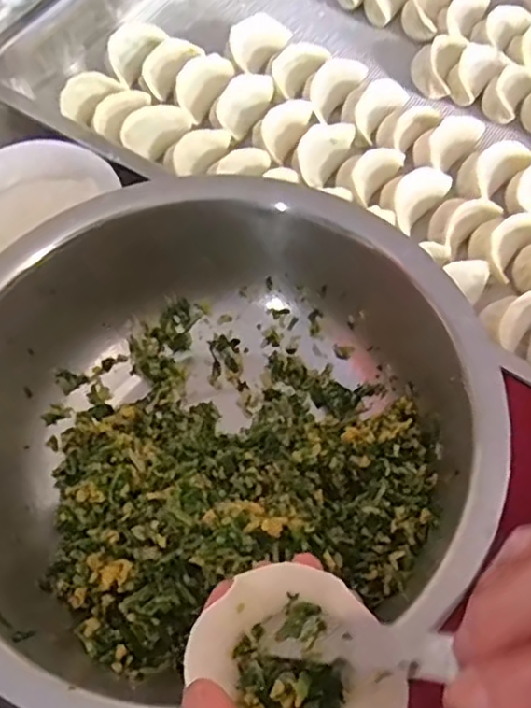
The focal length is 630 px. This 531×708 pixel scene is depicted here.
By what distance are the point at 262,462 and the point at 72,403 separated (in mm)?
126

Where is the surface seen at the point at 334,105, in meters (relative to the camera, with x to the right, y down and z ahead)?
(0.055, -0.187, 0.508)

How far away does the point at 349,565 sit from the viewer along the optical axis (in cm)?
29.9

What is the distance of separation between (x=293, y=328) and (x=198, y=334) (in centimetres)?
6.2

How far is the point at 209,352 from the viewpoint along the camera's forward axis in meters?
0.416

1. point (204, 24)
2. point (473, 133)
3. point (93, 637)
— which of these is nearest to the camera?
point (93, 637)

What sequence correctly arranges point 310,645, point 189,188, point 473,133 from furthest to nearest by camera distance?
point 473,133 > point 189,188 > point 310,645

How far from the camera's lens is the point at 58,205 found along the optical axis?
473 mm

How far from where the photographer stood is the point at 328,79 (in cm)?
49.9

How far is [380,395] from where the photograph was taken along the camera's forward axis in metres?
0.378

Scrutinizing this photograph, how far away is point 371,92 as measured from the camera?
1.593 ft

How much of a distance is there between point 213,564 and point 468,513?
0.120 m

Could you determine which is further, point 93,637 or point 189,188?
point 189,188

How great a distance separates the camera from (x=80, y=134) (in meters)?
0.465

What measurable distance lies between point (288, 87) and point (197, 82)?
0.069 meters

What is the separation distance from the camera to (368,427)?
35.4 centimetres

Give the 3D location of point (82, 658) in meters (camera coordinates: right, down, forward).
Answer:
(-0.083, 0.140, 0.279)

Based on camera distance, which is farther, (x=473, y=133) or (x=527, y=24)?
(x=527, y=24)

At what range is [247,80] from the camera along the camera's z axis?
0.499 m

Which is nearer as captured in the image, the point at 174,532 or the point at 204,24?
the point at 174,532

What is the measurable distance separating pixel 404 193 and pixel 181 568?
288 millimetres

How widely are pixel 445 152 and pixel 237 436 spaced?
25.8 cm

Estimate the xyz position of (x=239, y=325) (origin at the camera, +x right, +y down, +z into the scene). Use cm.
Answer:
(-1.6, -1.6, 41.7)
